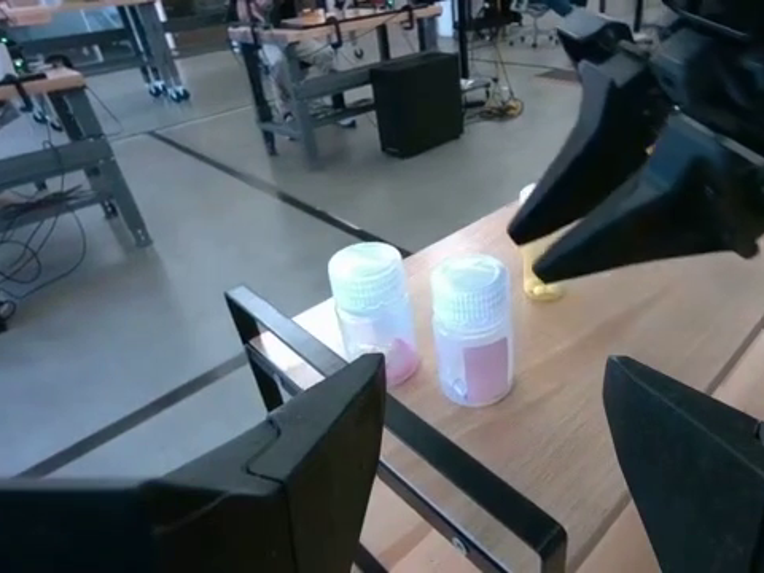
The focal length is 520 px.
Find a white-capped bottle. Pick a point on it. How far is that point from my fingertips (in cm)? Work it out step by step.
Where the fingertips would meet: at (506, 380), depth ≈ 11.0 cm
White-capped bottle: at (365, 265), depth ≈ 21.6 cm
Ahead = object depth - fingertip depth = 21.6 - 11.0 = 10.6 cm
Right of the fingertips ≈ -4.9 cm
Down from the fingertips ≈ -3.0 cm
Distance = √(ahead² + right² + down²) = √(10.6² + (-4.9)² + (-3.0)²) = 12.1 cm
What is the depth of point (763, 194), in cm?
18.3
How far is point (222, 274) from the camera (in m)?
2.322
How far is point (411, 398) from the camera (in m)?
0.235
